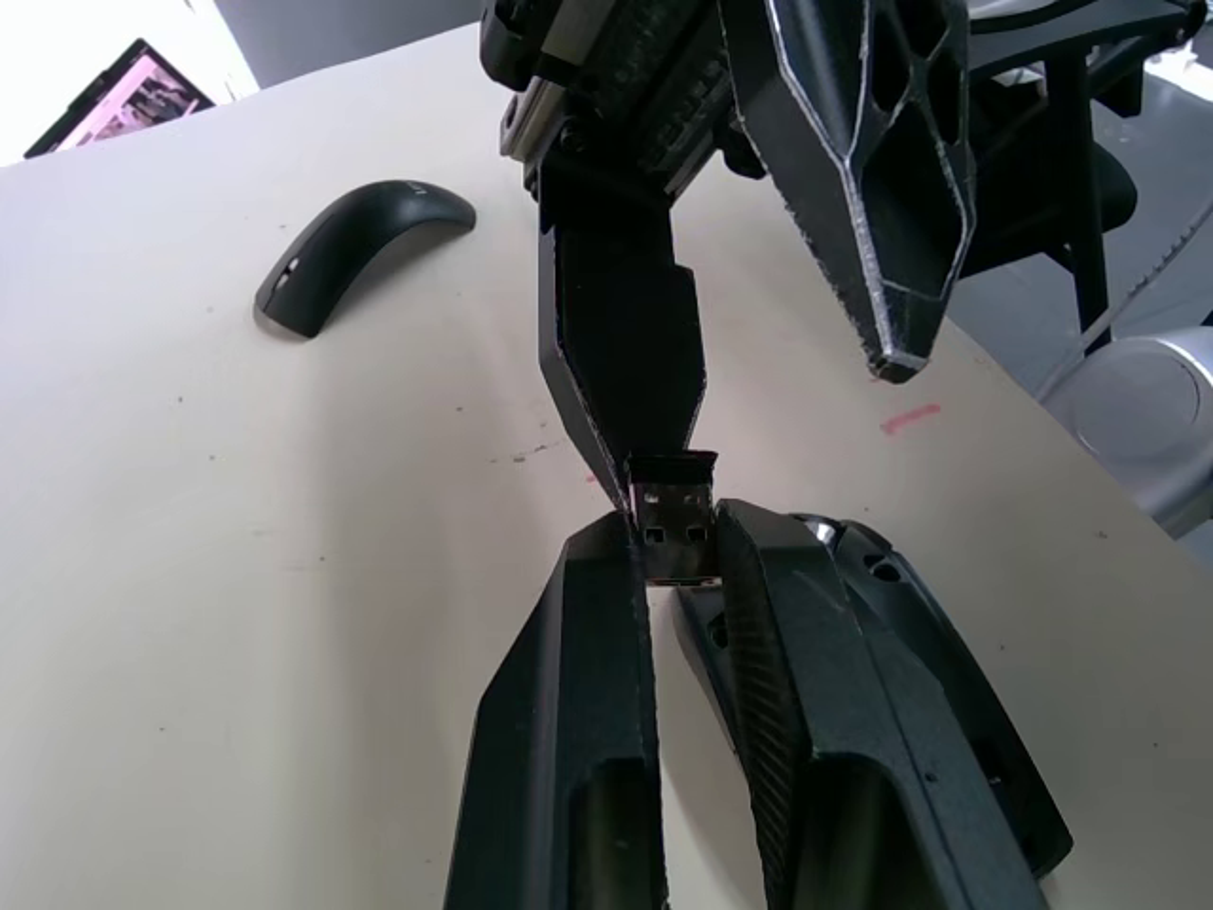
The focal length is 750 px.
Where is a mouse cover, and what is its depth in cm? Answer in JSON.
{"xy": [362, 253], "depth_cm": 35.0}
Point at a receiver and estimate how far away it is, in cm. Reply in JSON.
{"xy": [673, 518], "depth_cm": 10.3}
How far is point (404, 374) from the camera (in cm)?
30.6
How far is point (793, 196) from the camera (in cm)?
7.4
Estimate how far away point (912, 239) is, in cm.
7.4
